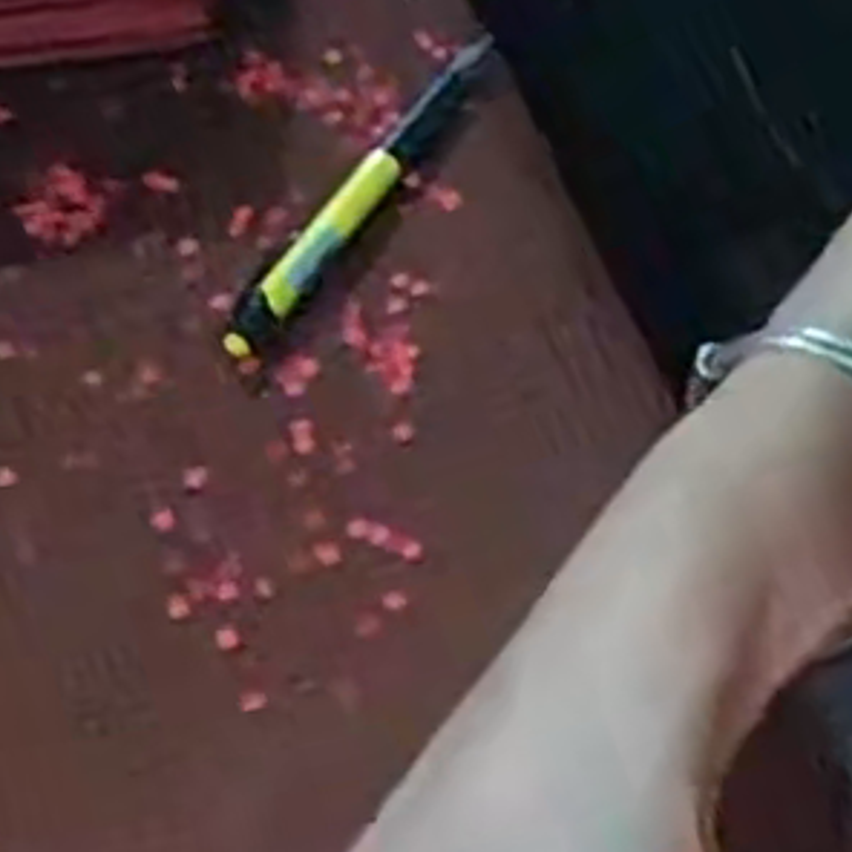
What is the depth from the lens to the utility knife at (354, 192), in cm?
45.6
